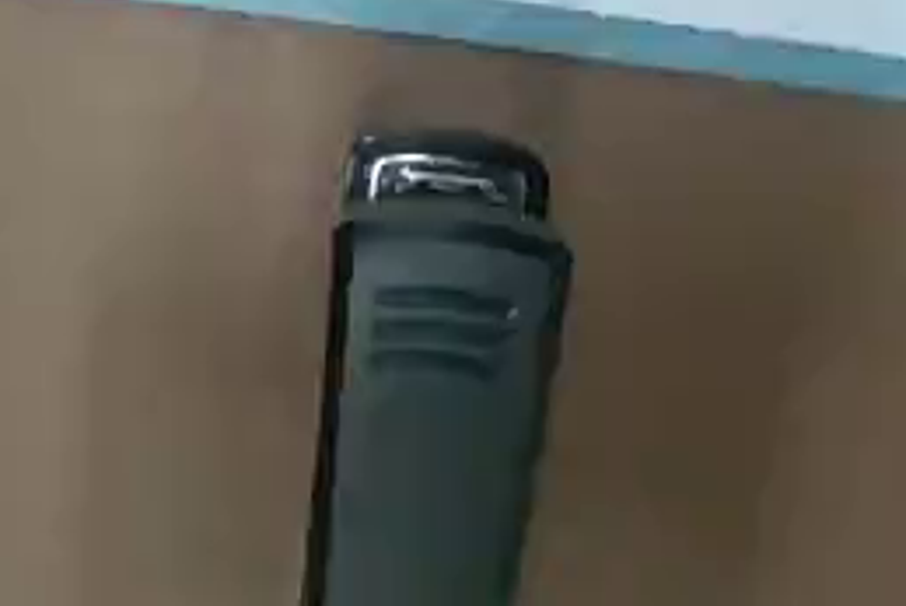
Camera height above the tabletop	26.3 centimeters.
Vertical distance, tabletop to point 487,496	7.1 centimeters.
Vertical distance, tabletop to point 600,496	0.0 centimeters.
